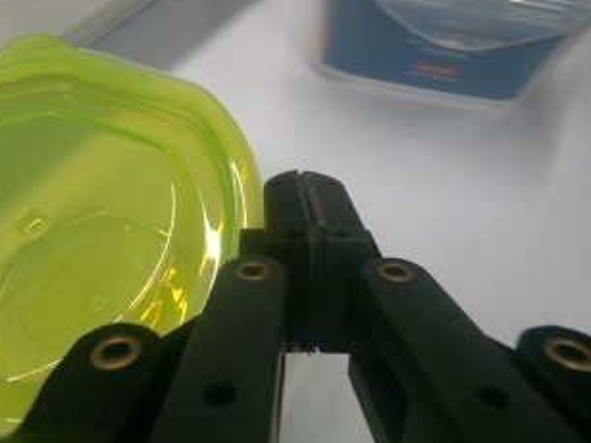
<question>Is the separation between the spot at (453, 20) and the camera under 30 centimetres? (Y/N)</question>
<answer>Y</answer>
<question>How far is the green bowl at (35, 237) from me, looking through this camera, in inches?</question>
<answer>Its depth is about 5.7 inches.</answer>
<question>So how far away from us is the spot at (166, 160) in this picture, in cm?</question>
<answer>17.0 centimetres from the camera.</answer>
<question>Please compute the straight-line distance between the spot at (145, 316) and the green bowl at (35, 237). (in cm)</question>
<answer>Somewhere around 5.3 centimetres.</answer>
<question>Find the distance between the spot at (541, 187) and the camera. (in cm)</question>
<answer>Close to 19.8 centimetres.</answer>
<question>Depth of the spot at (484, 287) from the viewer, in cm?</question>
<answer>Its depth is about 16.8 centimetres.</answer>
